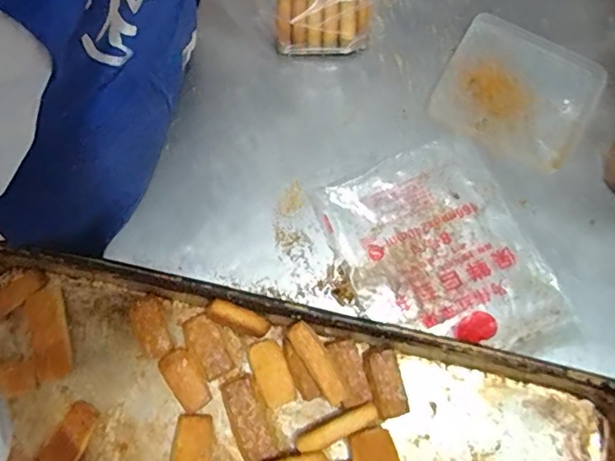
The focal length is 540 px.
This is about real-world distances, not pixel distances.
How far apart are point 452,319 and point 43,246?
14.88 inches

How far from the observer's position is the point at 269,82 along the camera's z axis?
56.9 centimetres

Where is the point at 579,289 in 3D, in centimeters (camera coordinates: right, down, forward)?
(24.8, 5.1, 53.3)

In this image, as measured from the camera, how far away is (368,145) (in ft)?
1.824

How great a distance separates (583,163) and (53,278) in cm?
53.1

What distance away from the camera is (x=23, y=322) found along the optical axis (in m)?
0.493

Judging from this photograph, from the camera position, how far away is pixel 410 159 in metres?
0.553

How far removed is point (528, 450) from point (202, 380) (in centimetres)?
28.3

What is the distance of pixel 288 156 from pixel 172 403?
0.849 ft

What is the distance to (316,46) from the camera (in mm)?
548

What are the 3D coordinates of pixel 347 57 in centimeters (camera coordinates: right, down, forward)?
(4.3, -18.9, 57.7)

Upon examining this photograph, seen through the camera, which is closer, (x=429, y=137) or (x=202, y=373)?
(x=202, y=373)

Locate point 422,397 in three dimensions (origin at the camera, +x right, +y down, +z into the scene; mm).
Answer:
(99, 144, 505)

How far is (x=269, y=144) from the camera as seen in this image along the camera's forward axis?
55.3cm

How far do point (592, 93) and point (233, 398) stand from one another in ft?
1.506

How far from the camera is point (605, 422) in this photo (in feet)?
1.670

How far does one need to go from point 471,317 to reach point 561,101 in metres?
0.240

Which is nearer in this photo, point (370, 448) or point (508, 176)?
point (370, 448)

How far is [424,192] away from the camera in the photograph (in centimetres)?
54.5

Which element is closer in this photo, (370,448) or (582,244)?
(370,448)

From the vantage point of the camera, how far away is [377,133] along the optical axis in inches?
22.00
